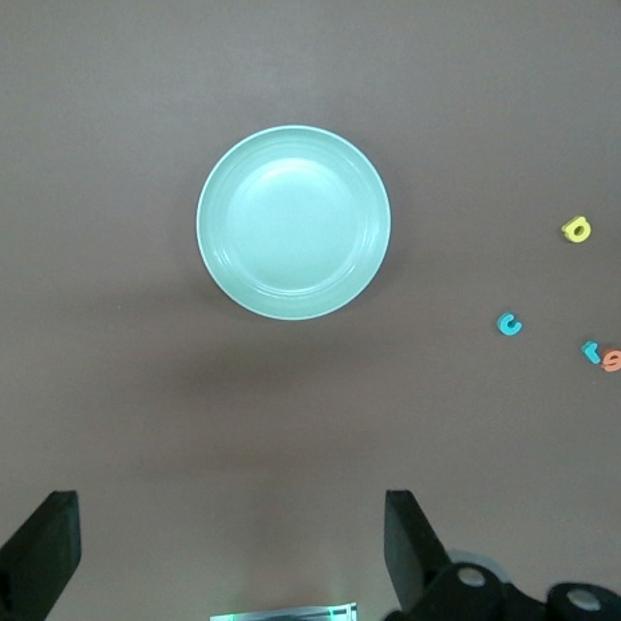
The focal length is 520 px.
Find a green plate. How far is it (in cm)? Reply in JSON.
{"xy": [293, 224], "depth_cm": 54.7}
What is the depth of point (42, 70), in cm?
50.8
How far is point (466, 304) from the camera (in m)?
0.579
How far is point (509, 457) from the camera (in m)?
0.625
